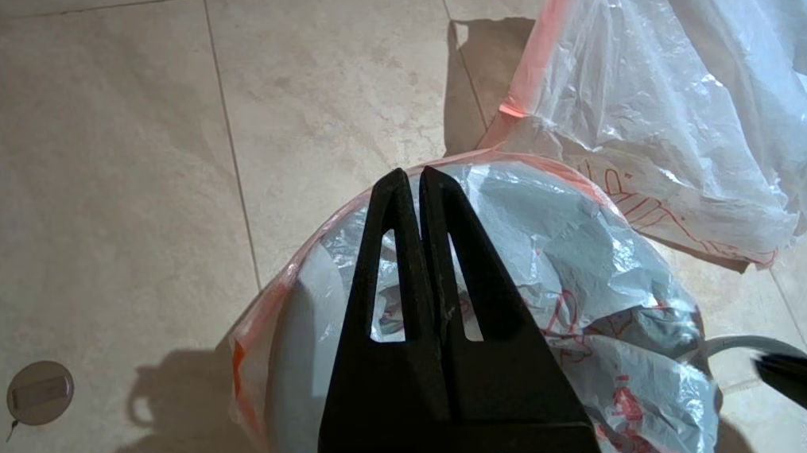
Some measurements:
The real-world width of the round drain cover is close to six centimetres.
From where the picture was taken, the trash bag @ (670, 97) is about forty-four centimetres away.
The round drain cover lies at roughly fifty centimetres from the camera.
